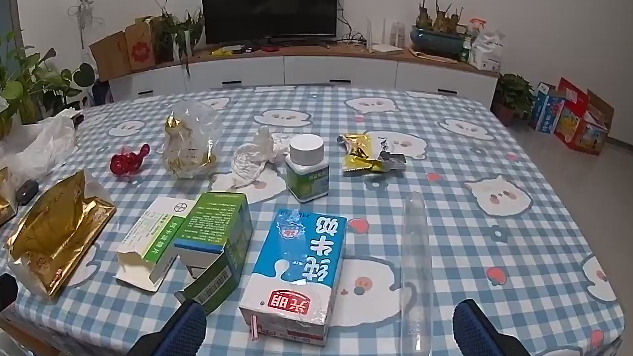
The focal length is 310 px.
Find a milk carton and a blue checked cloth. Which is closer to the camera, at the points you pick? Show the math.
Milk carton: at (290, 293), depth ≈ 21.9 cm
Blue checked cloth: at (508, 248), depth ≈ 30.9 cm
Compare the depths: 21.9 < 30.9
Closer to the camera: milk carton
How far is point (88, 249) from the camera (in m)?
0.29
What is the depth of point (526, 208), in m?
0.36
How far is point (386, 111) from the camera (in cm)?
55.4
